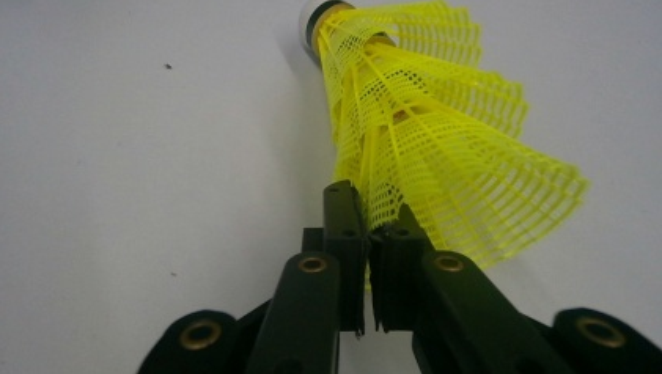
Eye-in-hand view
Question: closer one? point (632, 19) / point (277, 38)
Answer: point (277, 38)

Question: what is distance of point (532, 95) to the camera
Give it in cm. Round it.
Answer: 18

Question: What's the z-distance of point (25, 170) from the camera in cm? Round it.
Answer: 11

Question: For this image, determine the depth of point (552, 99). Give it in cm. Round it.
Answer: 19

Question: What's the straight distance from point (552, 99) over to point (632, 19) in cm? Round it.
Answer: 14

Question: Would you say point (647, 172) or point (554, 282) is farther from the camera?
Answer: point (647, 172)

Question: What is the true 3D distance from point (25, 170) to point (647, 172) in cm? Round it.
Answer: 26

